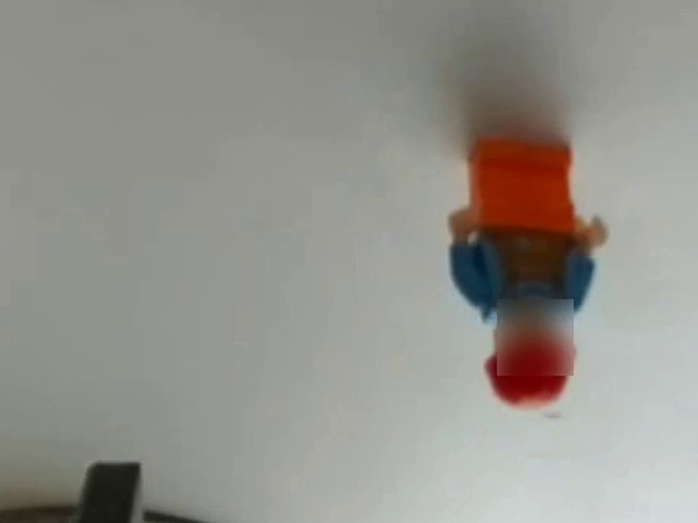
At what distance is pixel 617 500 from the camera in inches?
12.43

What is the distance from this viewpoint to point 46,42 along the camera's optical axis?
0.178 meters

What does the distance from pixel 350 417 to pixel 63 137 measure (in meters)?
0.115

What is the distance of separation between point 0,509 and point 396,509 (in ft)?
0.399

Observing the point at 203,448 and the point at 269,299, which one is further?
the point at 203,448

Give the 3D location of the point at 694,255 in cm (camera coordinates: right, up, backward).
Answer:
(6.5, 0.1, -22.2)

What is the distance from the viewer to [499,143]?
195mm

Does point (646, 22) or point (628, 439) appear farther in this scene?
point (628, 439)

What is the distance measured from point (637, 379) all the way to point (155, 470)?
0.433 feet

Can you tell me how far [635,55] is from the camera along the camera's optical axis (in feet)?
0.588

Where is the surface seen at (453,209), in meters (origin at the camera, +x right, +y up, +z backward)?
(0.019, 0.009, -0.211)

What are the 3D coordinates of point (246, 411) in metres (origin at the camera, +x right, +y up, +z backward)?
(-0.026, -0.038, -0.278)

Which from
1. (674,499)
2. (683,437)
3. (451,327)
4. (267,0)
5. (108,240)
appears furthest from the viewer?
(674,499)

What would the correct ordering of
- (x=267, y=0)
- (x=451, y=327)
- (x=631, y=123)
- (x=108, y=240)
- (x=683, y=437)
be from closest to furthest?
(x=267, y=0) → (x=631, y=123) → (x=108, y=240) → (x=451, y=327) → (x=683, y=437)

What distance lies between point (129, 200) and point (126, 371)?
6.6 centimetres

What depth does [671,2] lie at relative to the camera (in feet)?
0.561

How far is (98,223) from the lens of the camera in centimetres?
21.6

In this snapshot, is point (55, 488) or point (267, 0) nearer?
point (267, 0)

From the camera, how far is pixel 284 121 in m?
0.192

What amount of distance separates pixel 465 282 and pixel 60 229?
0.081 meters

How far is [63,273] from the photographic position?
0.231 meters

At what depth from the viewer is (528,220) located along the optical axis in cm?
18.9

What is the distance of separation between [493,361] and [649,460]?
13.3 centimetres
